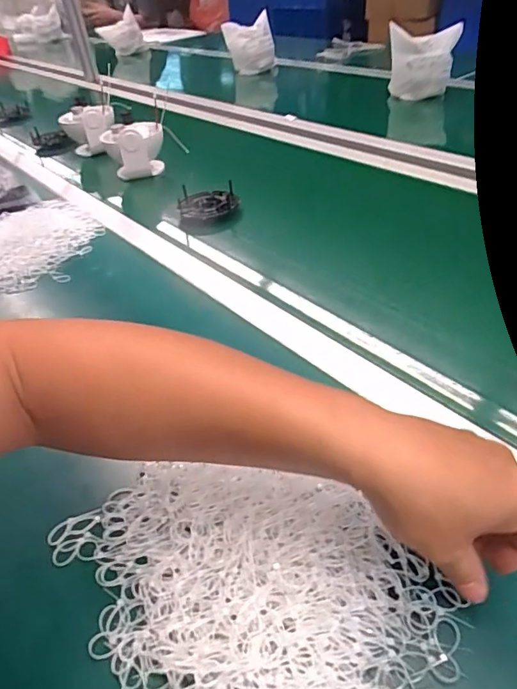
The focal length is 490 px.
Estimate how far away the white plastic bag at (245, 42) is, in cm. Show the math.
Endpoints: (231, 22), (250, 76)
Real size ≈ 18.4 cm
Size in the image = √((250 - 231)² + (76 - 22)²) = 57 px
Depth = focal length · real size / size in the image = 490 · 18.4 / 57 = 158.2 cm
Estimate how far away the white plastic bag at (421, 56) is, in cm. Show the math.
Endpoints: (394, 22), (394, 97)
Real size ≈ 17.6 cm
Size in the image = 97 - 22 = 75 px
Depth = focal length · real size / size in the image = 490 · 17.6 / 75 = 115.0 cm
